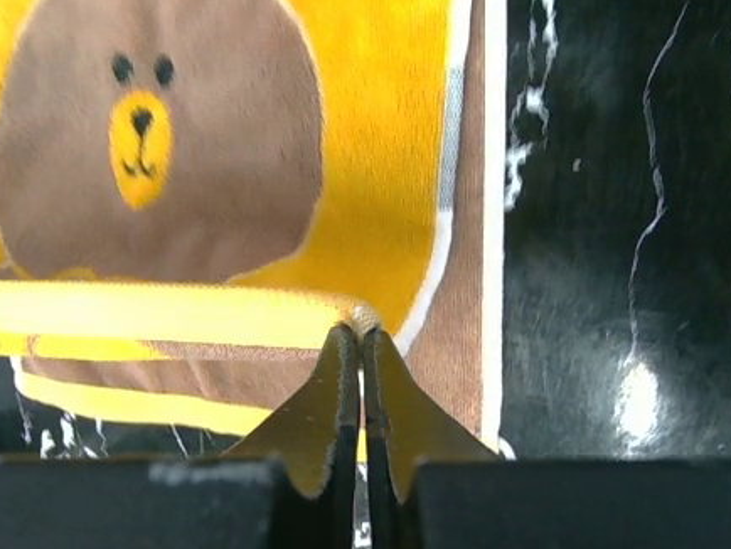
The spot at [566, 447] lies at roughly 9.0 inches from the camera.
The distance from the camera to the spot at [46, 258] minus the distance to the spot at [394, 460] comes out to 8.2 inches.
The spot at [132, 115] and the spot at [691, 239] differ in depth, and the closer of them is the spot at [691, 239].
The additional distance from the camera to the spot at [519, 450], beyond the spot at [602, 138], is 1.5 inches.
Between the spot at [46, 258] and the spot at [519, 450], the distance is 8.4 inches.
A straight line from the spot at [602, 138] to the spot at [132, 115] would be 6.9 inches long.
